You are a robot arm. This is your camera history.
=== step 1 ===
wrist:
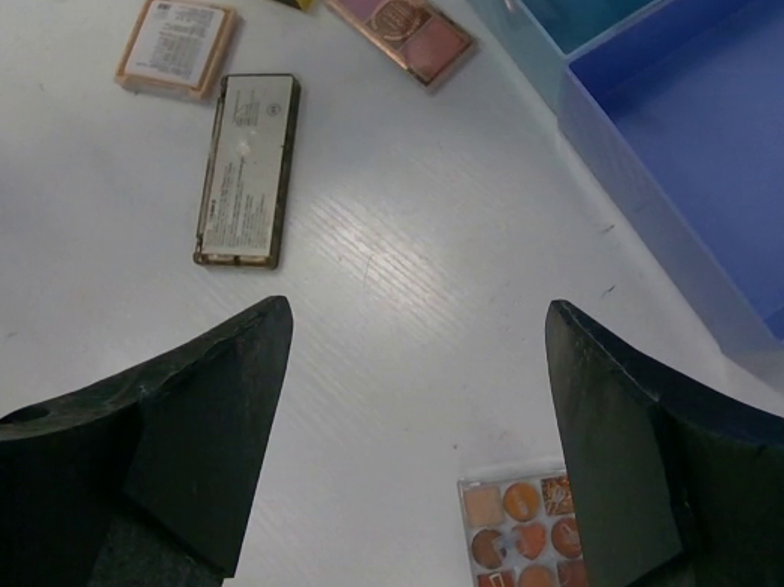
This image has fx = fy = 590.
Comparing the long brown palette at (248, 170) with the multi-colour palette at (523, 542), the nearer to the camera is the multi-colour palette.
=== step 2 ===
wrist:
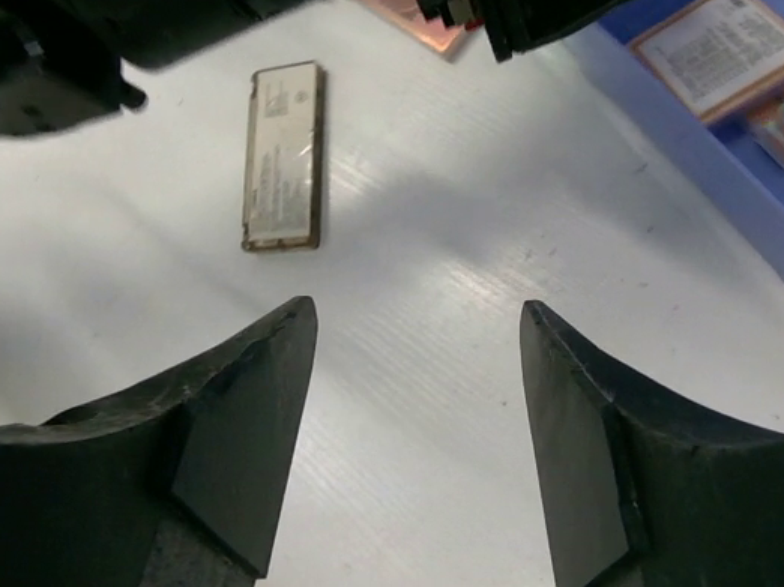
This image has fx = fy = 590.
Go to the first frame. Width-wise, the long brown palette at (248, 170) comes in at 5.5 centimetres.
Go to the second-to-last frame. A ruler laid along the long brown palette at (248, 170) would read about 12.8 centimetres.
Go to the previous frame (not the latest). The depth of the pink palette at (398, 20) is 38.8 centimetres.
